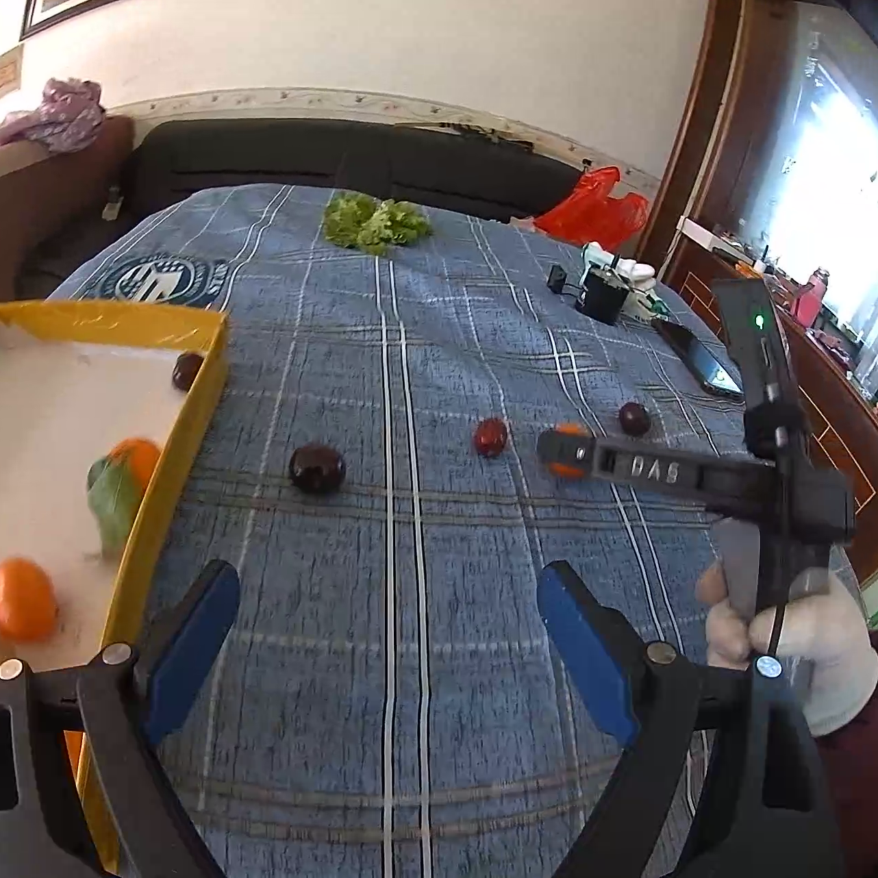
**Question:** 60 millimeters of clearance, enough for the dark fruit at (316,468)? (yes/no)
**Answer:** yes

**Question:** How far does the camera sit from the yellow-rimmed tray?
**Answer:** 244 millimeters

**Question:** Next, the distance between the yellow-rimmed tray at (66,359) and the dark fruit at (316,468).
**Answer:** 224 millimeters

